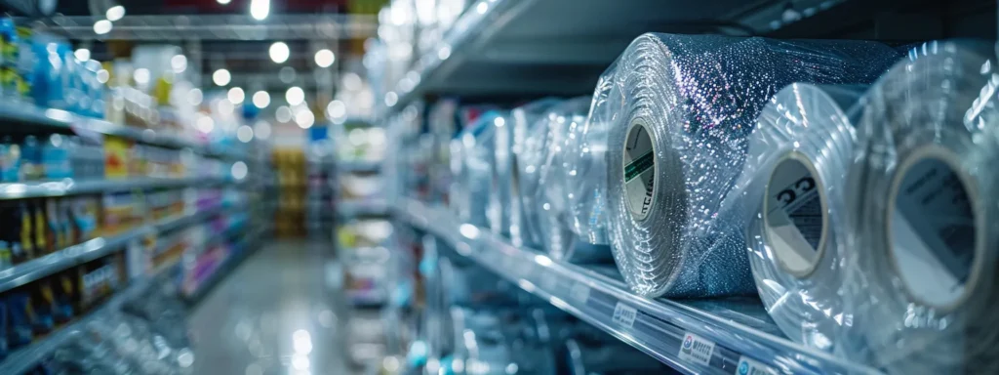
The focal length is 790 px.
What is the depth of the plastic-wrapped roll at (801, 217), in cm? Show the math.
Edges: (808, 84), (791, 340)
Real span ≈ 22.6 cm
Apparent span = √((808 - 791)² + (340 - 84)²) = 257 px
Distance from the camera = focal length · real span / apparent span = 790 · 22.6 / 257 = 69.5 cm
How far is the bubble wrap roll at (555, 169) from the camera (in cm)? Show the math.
Edges: (564, 100), (558, 259)
Real span ≈ 28.4 cm
Apparent span = √((564 - 558)² + (259 - 100)²) = 159 px
Distance from the camera = focal length · real span / apparent span = 790 · 28.4 / 159 = 141.1 cm
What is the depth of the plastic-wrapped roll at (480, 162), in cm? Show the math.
Edges: (489, 111), (473, 224)
Real span ≈ 29.9 cm
Apparent span = √((489 - 473)² + (224 - 111)²) = 114 px
Distance from the camera = focal length · real span / apparent span = 790 · 29.9 / 114 = 207.2 cm
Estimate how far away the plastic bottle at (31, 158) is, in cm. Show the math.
Edges: (30, 135), (32, 180)
Real span ≈ 19.1 cm
Apparent span = √((32 - 30)² + (180 - 135)²) = 45 px
Distance from the camera = focal length · real span / apparent span = 790 · 19.1 / 45 = 335.3 cm
